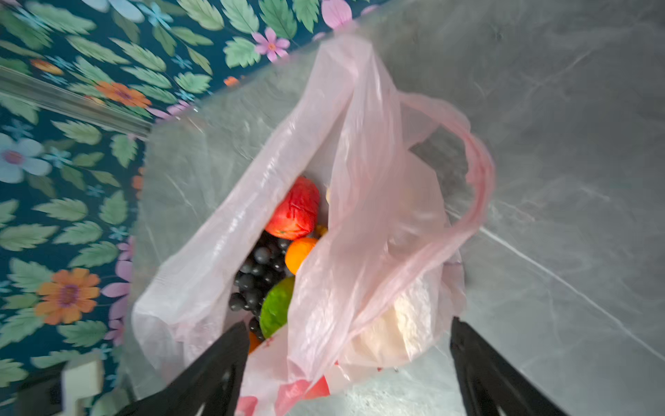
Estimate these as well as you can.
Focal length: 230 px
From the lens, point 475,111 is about 9.1 inches away.
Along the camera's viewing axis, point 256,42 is 14.9 inches out.
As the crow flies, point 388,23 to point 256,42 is 8.6 inches.
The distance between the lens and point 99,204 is 21.6 inches.
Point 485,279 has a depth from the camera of 8.2 inches.
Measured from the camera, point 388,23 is 11.6 inches away.
